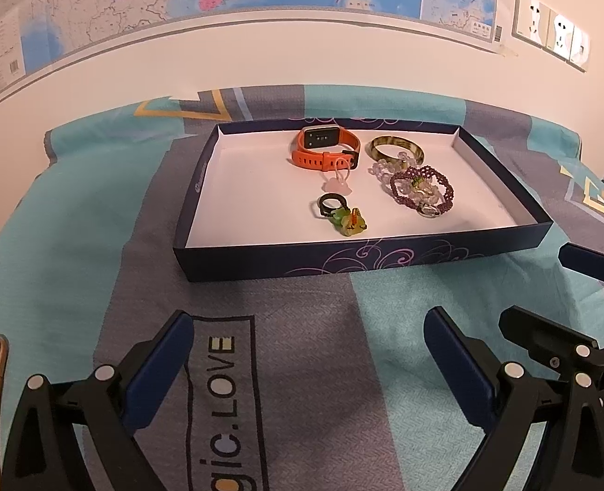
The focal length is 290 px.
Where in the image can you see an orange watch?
[325, 147]

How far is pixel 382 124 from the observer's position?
0.30 meters

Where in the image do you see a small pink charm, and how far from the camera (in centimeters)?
(337,184), 23.7 centimeters

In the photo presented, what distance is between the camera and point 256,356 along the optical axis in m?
0.15

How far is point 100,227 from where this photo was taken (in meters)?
0.21

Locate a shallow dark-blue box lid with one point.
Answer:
(352,258)

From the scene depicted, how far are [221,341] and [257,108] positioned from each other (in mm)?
306

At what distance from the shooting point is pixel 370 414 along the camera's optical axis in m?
0.12

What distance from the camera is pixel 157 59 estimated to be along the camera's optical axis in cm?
29.4

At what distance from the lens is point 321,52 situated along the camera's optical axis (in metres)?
0.32

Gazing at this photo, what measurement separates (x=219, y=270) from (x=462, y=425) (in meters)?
0.17

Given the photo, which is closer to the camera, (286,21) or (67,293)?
(67,293)

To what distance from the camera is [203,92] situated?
33.0 centimetres

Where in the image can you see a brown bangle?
[395,150]

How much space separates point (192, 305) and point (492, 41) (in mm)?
520

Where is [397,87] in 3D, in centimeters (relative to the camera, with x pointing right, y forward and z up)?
(13.8, 35.3, 22.7)

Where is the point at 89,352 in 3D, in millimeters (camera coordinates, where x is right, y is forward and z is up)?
(-134, 136, -70)

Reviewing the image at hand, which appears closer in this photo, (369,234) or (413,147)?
(369,234)

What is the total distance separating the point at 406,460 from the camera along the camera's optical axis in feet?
0.34

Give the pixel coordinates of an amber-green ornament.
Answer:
(343, 215)

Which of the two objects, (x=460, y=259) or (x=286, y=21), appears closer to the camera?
(x=460, y=259)

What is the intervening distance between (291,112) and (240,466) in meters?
0.38
